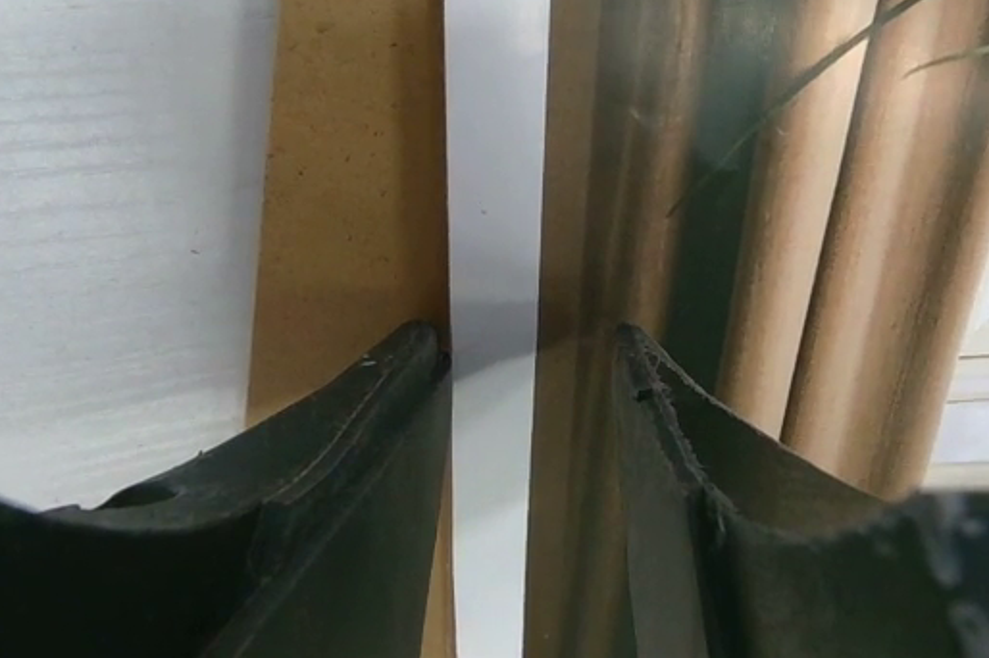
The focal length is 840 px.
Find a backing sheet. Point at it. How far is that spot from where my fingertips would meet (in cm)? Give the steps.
Where the fingertips would meet: pixel (524, 338), depth: about 14.9 cm
Backing sheet: pixel (347, 60), depth: about 12.2 cm
Ahead = object depth - fingertip depth = 12.2 - 14.9 = -2.7 cm
Right of the fingertips: about -2.5 cm
Down from the fingertips: about -4.4 cm
Distance = sqrt(ahead^2 + right^2 + down^2) = sqrt((-2.7)^2 + (-2.5)^2 + (-4.4)^2) = 5.7 cm
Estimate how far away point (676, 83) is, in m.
0.137
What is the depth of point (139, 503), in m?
0.069
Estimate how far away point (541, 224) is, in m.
0.141
